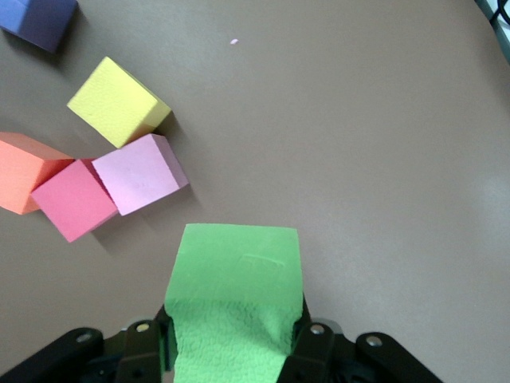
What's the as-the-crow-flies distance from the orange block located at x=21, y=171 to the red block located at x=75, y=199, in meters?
0.055 metres.
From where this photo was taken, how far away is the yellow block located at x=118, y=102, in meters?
0.284 metres.
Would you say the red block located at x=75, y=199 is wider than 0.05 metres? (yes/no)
Yes.
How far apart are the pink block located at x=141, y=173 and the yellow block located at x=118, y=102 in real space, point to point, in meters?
0.068 metres.
